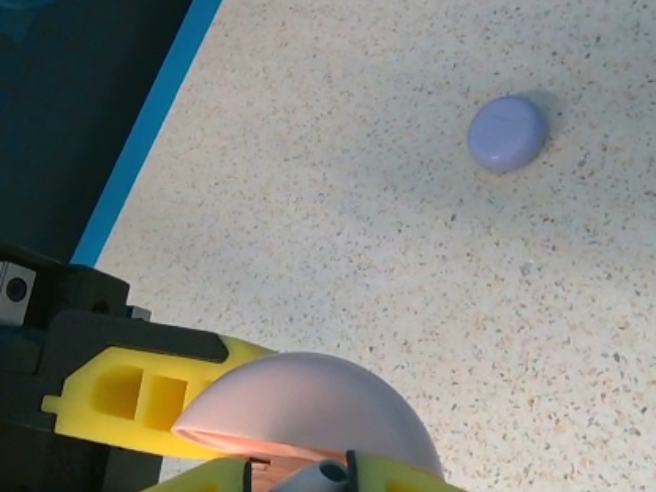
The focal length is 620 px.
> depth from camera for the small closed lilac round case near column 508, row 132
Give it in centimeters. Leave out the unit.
38.7
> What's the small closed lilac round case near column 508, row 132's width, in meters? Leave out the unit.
0.049
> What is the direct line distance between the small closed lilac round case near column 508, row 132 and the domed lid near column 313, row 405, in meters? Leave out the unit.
0.322
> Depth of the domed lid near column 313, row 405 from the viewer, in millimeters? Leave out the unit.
114
